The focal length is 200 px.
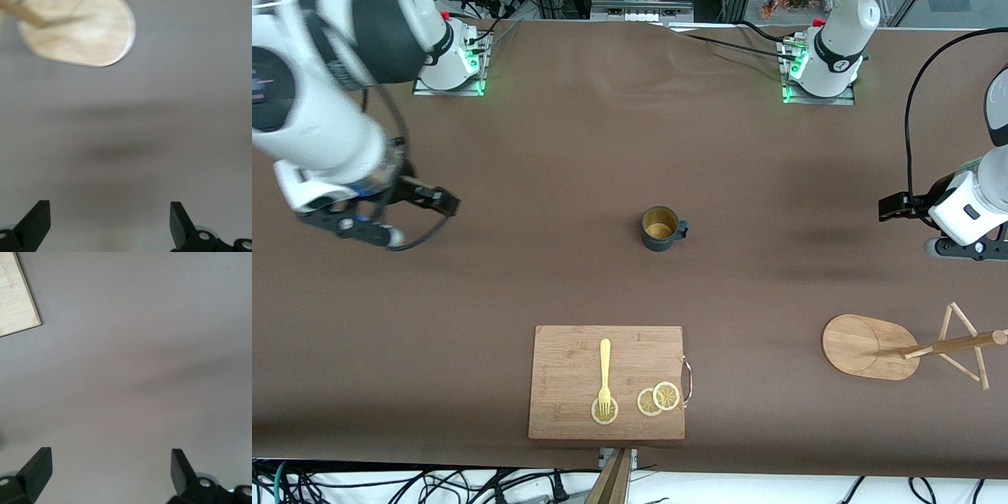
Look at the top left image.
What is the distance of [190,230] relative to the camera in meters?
0.113

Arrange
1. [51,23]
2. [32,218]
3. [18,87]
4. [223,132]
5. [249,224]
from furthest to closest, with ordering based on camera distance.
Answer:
[249,224]
[223,132]
[18,87]
[51,23]
[32,218]

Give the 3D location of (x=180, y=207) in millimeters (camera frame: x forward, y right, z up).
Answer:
(137, 37, -55)

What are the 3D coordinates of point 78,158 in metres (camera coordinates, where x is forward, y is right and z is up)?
(0.472, -0.112, -0.076)

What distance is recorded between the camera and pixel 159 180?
0.494 metres

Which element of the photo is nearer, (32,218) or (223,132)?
(32,218)

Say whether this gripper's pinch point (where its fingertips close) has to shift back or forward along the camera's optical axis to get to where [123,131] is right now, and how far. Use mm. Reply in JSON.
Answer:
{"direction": "forward", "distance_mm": 296}

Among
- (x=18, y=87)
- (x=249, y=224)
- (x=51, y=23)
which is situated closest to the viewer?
(x=51, y=23)

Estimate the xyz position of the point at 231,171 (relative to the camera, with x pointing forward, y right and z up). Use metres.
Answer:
(0.496, 0.259, -0.112)

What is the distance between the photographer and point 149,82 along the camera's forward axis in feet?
1.420

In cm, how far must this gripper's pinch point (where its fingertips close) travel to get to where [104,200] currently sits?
36.3

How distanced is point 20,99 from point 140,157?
0.966ft

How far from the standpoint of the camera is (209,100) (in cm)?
44.8

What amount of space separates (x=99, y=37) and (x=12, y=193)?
41.7 centimetres

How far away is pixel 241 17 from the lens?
1.333ft

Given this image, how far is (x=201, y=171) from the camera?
1.614ft

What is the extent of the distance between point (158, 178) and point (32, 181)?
11.95 inches

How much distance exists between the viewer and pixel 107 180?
48.9cm

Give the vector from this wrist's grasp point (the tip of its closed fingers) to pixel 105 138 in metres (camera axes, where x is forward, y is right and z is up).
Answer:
(0.298, -0.034, 0.036)

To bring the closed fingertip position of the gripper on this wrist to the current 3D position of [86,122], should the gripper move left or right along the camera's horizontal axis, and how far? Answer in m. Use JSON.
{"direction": "left", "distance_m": 0.076}

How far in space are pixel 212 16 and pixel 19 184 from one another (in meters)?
0.564

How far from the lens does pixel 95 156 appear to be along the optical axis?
472 mm

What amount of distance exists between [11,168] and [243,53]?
57.4 cm

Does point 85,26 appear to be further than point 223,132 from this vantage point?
No

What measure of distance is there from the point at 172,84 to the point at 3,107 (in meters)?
0.368

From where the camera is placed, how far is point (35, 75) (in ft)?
1.380

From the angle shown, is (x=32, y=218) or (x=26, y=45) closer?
(x=32, y=218)
